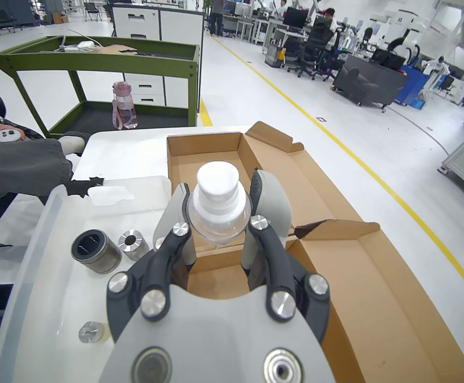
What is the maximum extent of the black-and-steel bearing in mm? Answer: Best guess, 80 mm.
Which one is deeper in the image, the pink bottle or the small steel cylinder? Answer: Probably the pink bottle.
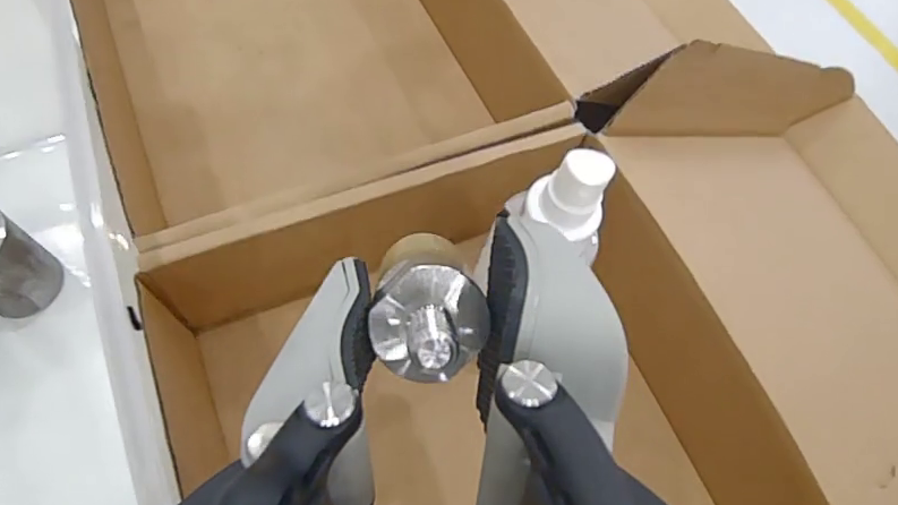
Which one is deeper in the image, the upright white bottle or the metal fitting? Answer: Probably the upright white bottle.
